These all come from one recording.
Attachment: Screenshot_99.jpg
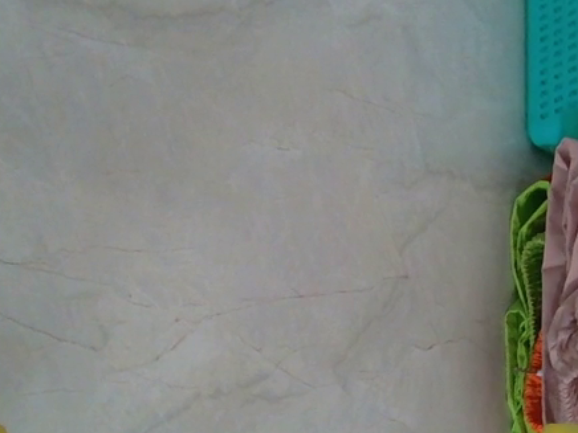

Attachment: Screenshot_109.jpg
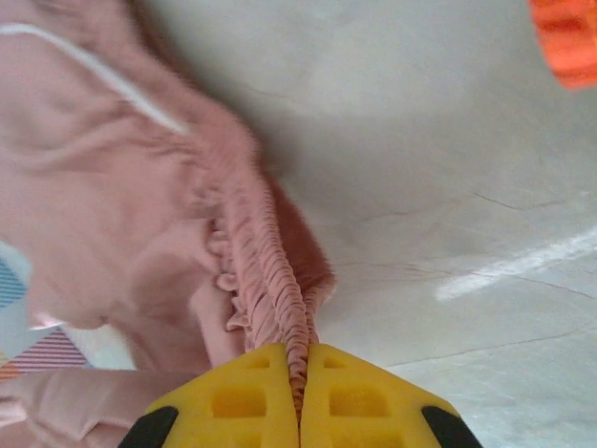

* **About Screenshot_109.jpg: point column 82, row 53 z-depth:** 22 centimetres.
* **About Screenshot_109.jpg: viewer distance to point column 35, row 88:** 26 centimetres.
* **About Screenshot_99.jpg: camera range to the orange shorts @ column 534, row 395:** 39 centimetres.
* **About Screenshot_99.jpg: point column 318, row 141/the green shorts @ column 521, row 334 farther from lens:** The green shorts @ column 521, row 334.
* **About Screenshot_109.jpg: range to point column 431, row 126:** 14 centimetres.
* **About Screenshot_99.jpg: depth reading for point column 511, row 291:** 44 centimetres.
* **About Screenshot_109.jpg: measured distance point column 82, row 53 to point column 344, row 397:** 24 centimetres.
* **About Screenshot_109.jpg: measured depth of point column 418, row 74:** 13 centimetres.
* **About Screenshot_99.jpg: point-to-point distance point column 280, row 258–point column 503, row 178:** 26 centimetres.
